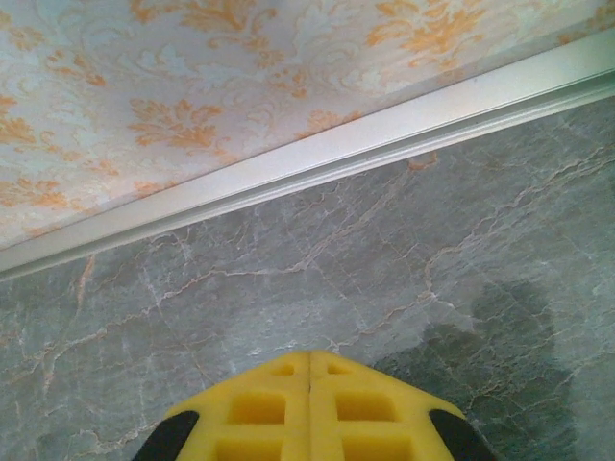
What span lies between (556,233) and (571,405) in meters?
0.064

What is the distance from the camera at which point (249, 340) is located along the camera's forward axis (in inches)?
7.96

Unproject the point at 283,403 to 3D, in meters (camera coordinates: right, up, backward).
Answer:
(-0.005, -0.032, -0.069)

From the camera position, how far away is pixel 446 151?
0.574 ft

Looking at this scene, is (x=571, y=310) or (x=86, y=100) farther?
(x=86, y=100)

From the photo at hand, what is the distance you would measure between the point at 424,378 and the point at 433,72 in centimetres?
14.6

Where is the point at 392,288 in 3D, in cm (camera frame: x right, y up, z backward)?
(3.7, -2.8, -17.4)

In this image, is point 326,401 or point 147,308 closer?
point 326,401

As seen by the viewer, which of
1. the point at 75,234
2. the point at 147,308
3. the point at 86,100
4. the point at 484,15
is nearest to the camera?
the point at 484,15

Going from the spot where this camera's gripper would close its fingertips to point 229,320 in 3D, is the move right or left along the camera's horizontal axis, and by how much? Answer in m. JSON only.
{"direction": "left", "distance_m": 0.047}

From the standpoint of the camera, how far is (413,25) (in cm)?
15.8

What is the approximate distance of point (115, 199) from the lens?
282mm

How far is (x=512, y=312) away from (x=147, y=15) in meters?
0.182

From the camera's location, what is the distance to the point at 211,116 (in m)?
0.203

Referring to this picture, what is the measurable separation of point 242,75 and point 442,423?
0.535 feet

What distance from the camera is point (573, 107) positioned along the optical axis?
15.7 centimetres

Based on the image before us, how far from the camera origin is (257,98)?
0.630 feet

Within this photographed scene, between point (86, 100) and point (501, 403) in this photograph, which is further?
point (86, 100)

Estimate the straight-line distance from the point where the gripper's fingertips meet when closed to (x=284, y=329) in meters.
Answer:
0.103

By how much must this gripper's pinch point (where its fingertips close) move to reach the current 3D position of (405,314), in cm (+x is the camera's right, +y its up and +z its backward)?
(4.2, -0.4, -7.5)

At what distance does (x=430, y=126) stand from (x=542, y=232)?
0.233 feet

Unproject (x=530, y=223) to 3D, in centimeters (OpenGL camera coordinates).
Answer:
(9.0, 0.2, -15.4)

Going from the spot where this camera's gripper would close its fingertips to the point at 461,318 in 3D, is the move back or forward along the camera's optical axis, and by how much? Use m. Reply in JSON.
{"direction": "forward", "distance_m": 0.065}

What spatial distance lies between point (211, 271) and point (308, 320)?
7.0cm

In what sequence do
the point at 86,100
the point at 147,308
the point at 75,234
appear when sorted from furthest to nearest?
the point at 75,234 > the point at 147,308 > the point at 86,100

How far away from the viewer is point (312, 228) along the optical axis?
198mm

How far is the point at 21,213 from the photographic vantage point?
0.292m
